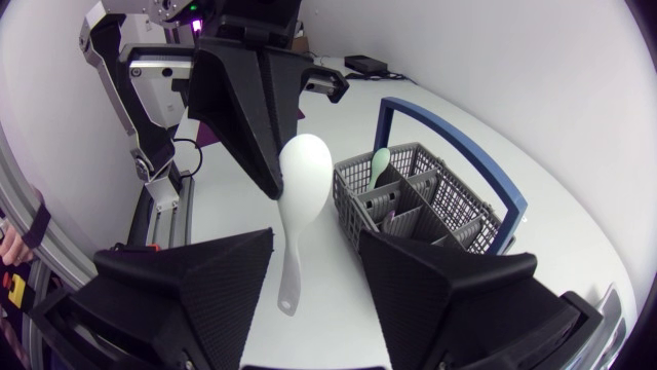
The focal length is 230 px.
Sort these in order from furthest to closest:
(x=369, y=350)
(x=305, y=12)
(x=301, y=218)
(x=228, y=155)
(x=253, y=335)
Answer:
(x=305, y=12), (x=228, y=155), (x=253, y=335), (x=369, y=350), (x=301, y=218)

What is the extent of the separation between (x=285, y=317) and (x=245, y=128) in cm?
27.3

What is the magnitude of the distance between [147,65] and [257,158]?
0.09m

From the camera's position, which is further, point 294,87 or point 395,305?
point 294,87

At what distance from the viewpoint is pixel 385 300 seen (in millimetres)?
83

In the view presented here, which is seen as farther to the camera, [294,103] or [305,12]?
[305,12]

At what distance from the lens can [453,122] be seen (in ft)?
2.08

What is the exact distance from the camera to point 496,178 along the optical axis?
141mm

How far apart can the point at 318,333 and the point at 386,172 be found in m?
0.24

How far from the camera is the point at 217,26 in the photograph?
0.354 feet

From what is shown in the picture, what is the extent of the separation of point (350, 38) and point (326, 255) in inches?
55.16

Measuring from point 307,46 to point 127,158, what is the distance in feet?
6.50

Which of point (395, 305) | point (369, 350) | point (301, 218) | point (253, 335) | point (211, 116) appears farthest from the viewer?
point (253, 335)

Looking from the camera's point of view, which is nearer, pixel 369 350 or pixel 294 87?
pixel 294 87

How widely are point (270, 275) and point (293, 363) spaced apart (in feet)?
0.45

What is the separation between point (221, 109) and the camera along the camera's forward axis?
12.8 cm

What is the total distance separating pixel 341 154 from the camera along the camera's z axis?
539 millimetres

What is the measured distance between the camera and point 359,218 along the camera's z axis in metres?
0.27

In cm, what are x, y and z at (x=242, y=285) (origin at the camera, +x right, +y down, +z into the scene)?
(-3.0, 4.4, 8.1)

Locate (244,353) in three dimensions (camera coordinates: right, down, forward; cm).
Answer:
(-9.6, 23.3, 22.5)

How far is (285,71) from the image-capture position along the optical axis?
0.386 ft

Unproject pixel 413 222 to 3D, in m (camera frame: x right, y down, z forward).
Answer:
(0.116, 0.061, 0.269)

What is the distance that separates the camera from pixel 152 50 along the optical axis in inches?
3.65
